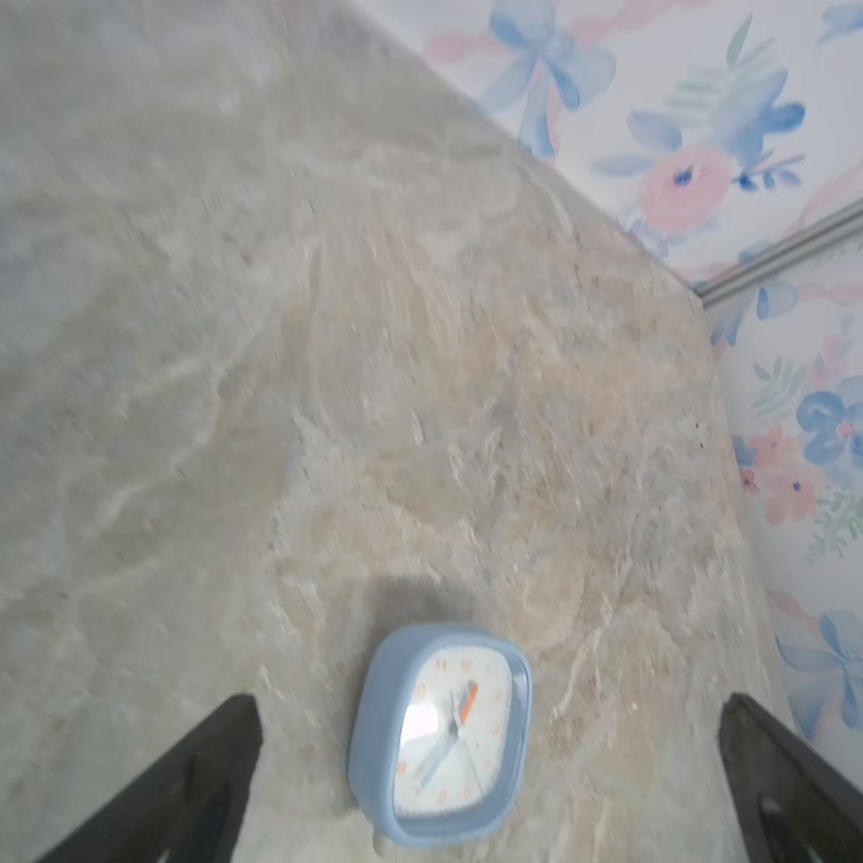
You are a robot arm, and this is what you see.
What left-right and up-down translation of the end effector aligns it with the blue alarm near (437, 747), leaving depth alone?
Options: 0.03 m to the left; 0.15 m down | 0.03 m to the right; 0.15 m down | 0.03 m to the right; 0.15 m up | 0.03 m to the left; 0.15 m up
0.03 m to the left; 0.15 m down
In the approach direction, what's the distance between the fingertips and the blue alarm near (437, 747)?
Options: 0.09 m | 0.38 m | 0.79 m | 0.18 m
0.09 m
